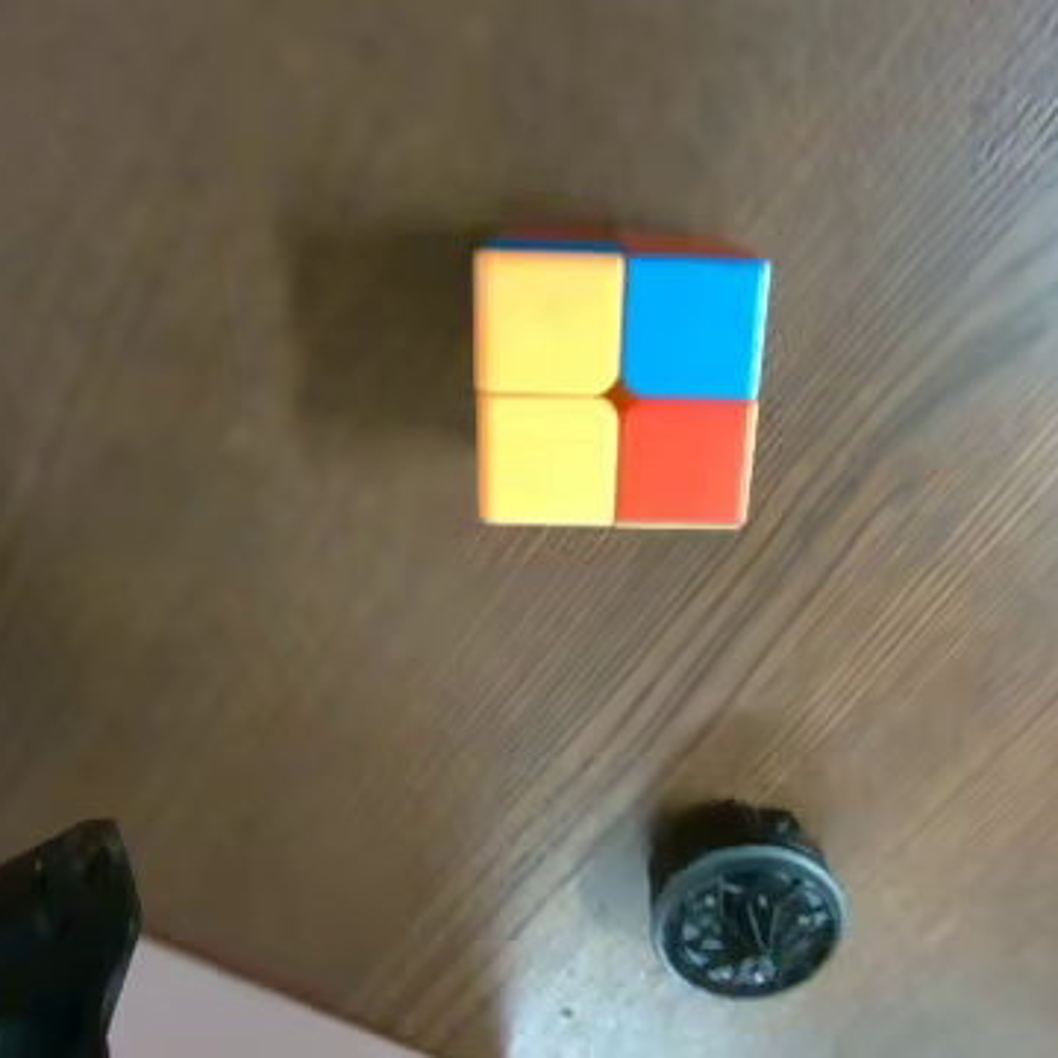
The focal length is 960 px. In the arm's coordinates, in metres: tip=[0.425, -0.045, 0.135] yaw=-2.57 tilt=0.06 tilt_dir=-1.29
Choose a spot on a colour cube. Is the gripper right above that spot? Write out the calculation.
Colour cube: pixel (615, 318)
Where the gripper would land: (579, 538)
Error right in the image ≈ 0.007 m
Error up in the image ≈ 0.040 m
Image right, in the arm's axes = (cos(yaw), sin(yaw)) = (cos(-2.57), sin(-2.57)) = (-0.841, -0.541)
Image up, in the arm's axes = (-sin(yaw), cos(yaw)) = (0.541, -0.841)
Move = error right · image right + error up · image up = 0.007 · (-0.841, -0.541) + 0.040 · (0.541, -0.841) = (0.016, -0.037) m
Target = tip + move = (0.425, -0.045) + (0.016, -0.037) = (0.441, -0.082) m
Length of the move = √(0.016² + (-0.037)²) = 0.040 m
Lined up (within 0.02 m)? 0.040 ≥ 0.02, so no
